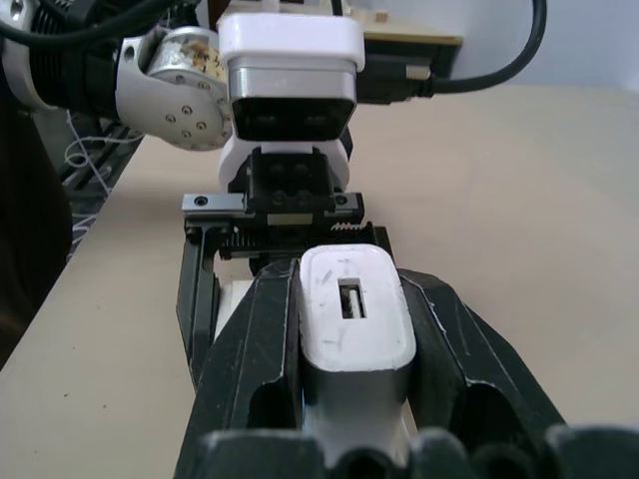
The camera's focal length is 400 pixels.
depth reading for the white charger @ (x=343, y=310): 8 centimetres.
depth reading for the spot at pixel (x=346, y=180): 20 centimetres.
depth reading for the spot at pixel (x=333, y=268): 9 centimetres.
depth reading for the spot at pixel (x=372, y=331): 8 centimetres.
